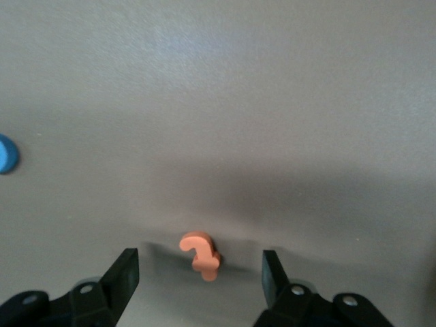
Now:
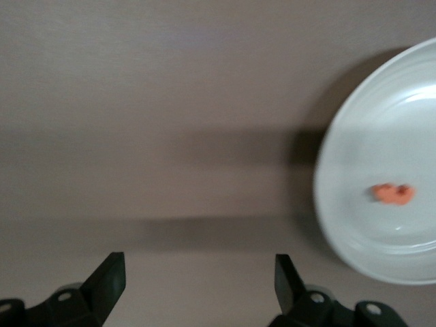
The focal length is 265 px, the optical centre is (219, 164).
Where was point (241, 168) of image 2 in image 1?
[368, 255]
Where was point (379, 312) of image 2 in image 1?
on the gripper
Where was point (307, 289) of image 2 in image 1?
on the gripper
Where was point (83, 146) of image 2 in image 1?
[168, 177]
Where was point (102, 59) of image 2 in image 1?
[227, 74]
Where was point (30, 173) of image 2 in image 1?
[90, 195]
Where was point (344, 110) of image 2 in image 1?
out of view
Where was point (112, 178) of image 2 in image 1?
[191, 227]
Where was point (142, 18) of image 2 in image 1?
[296, 34]
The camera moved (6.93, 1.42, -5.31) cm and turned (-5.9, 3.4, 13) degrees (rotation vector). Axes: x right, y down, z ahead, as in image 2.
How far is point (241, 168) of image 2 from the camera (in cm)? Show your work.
Same point in image 1: (368, 255)
Lens distortion: small
Without the rotation = (368, 255) rotated by (5.9, -3.4, -13) degrees = (358, 192)
Parallax in x = 358 - 241 = 117 px
Pixels from centre = 358 - 219 = 139 px
Depth = (focal length * move right - pixels from centre * move ahead) / parallax = (265 * 6.93 - 139 * (-5.31)) / 117 = (1836.45 - (-738.09)) / 117 = 2574.54 / 117 = 22.0 cm
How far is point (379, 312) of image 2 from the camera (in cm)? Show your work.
Same point in image 1: it moves with the camera, so can't triangulate
Depth by eye ≈ 9.4 cm
